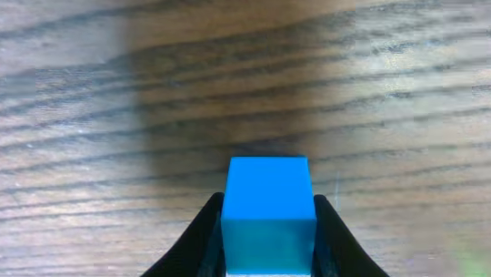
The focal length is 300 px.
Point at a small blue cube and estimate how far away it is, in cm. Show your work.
Location: (269, 218)
Opposite edges: (222, 215), (315, 215)
Apparent span = 315 - 222 = 93 px
Physical span ≈ 2.4 cm
Distance = focal length · physical span / apparent span = 300 · 2.4 / 93 = 7.7 cm
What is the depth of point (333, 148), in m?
0.097
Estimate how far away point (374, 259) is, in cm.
12.6
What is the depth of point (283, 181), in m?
0.087
